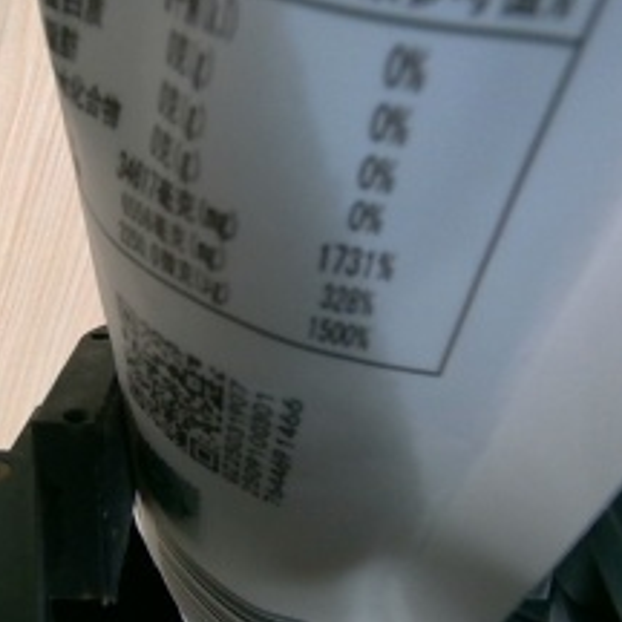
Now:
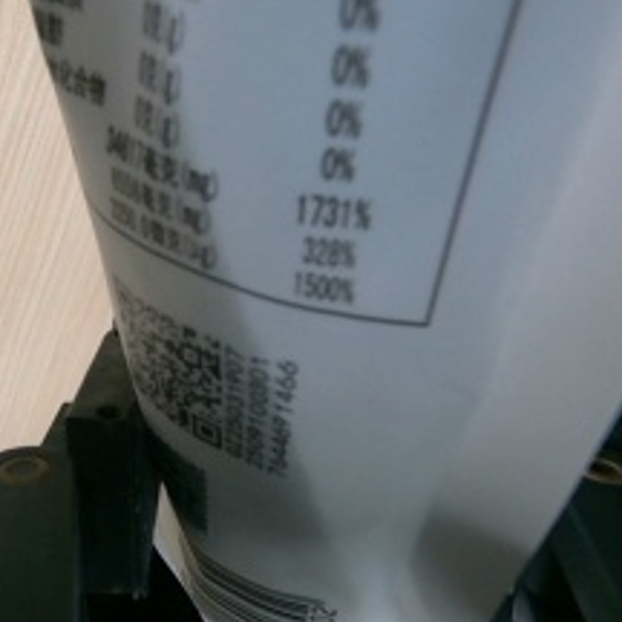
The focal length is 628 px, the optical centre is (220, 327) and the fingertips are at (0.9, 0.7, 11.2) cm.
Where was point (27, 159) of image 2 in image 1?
[54, 175]
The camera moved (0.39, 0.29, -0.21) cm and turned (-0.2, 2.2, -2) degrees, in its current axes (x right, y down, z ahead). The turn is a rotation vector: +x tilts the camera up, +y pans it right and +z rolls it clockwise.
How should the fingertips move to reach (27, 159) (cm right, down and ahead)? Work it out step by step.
Match in image 1: (54, 175)
Lens distortion: small
Corrected for the turn = (54, 175) rotated by (0.2, -2.2, 2) degrees = (33, 165)
Disparity in x = 33 - 27 = 6 px, too small to triangulate
Depth ≈ 27.0 cm
Right of the camera = (x - centre x) · depth / focal length = (27 - 220) · 27.0 / 628 = -8.3 cm
Down from the camera = (y - centre y) · depth / focal length = (159 - 327) · 27.0 / 628 = -7.2 cm
Offset = (right, down, depth) - fingertips = (-8.3, -7.2, 27.0) - (0.9, 0.7, 11.2) = (-9.2, -7.9, 15.8) cm
Between the fingers? no
